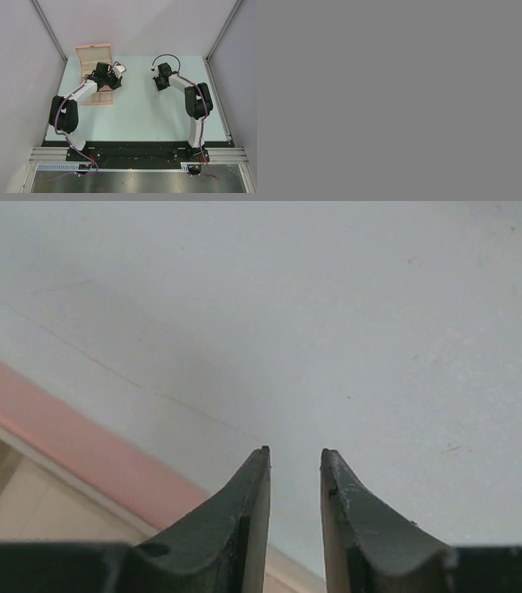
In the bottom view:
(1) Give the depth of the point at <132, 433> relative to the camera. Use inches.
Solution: That's 10.8 inches.
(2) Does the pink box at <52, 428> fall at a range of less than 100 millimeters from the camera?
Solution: nope
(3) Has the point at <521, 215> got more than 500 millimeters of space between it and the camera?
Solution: nope
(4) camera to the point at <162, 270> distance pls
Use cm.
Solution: Maybe 27.7 centimeters.
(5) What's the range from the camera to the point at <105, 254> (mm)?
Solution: It's roughly 280 millimeters from the lens.
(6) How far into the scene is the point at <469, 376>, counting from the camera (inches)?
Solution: Looks like 10.0 inches.
